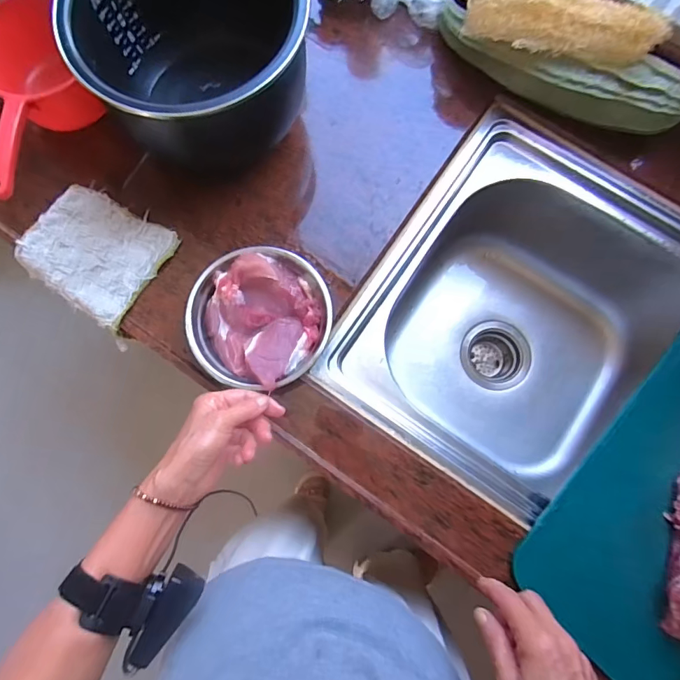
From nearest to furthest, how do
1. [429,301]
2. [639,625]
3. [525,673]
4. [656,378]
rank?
[525,673] → [639,625] → [656,378] → [429,301]

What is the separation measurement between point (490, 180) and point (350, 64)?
23.2 cm

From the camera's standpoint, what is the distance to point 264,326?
465 millimetres

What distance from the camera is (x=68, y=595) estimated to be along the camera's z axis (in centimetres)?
31.6

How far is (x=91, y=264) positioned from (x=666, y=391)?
67.1cm

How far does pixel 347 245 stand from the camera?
0.51m

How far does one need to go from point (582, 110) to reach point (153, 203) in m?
0.52

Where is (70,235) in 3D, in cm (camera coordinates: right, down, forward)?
(-31.6, -12.3, 49.6)

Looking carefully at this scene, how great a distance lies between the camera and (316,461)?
0.47 metres

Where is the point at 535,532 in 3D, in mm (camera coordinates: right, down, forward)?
(199, 197, 465)

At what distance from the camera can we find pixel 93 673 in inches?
12.30

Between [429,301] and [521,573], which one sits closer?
[521,573]

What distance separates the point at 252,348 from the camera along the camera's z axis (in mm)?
439

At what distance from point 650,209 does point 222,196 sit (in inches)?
20.44

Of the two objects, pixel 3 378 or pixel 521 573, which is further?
pixel 3 378

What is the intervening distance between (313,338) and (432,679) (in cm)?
29.9

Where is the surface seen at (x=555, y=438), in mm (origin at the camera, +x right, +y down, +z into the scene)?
(326, 148, 687)

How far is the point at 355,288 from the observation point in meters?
0.51

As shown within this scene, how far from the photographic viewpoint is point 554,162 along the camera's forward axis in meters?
0.55

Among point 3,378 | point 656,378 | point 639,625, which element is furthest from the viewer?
point 3,378

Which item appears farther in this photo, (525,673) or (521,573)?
(521,573)

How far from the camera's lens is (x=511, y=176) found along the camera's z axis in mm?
569

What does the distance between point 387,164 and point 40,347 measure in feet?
4.88
